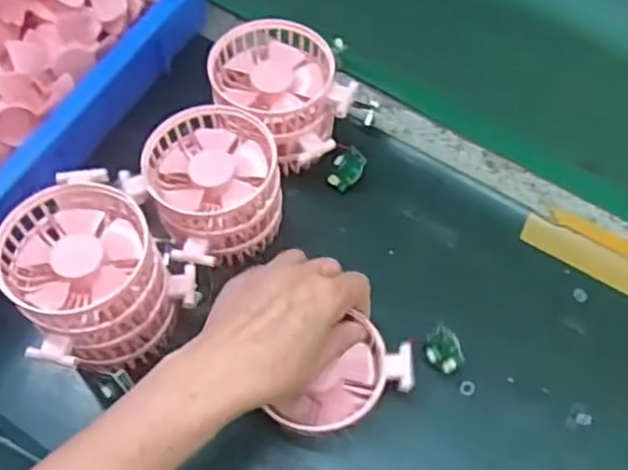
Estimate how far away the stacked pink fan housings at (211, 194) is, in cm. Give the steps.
Edges: (218, 104), (218, 263)
Physical span ≈ 11.4 cm
Span in the image = 263 − 104 = 159 px
Focal length ≈ 690 px
Depth = focal length × physical span / span in the image = 690 × 11.4 / 159 = 49.5 cm
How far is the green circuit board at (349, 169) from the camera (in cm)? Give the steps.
Edges: (356, 148), (337, 191)
Physical span ≈ 3.6 cm
Span in the image = √((356 − 337)² + (191 − 148)²) = 47 px
Depth = focal length × physical span / span in the image = 690 × 3.6 / 47 = 52.9 cm
